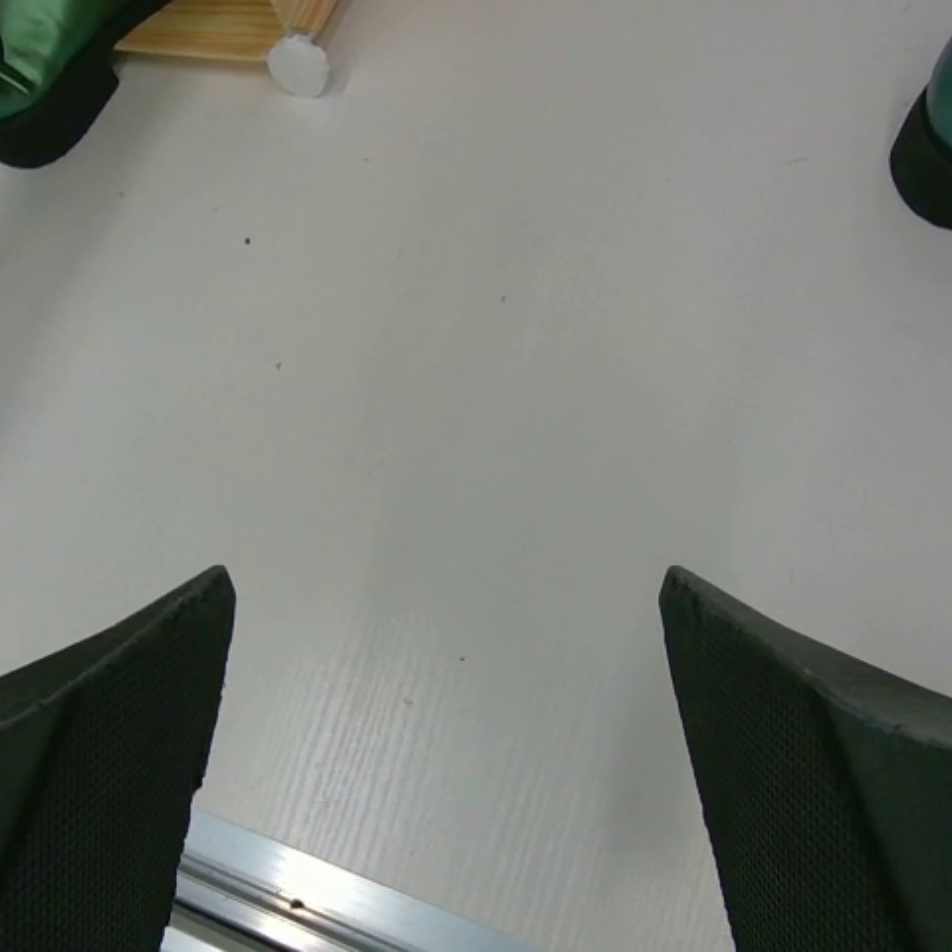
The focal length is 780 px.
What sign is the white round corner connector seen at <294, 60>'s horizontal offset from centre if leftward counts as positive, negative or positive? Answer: Positive
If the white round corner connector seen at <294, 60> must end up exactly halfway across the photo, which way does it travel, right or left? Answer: Right
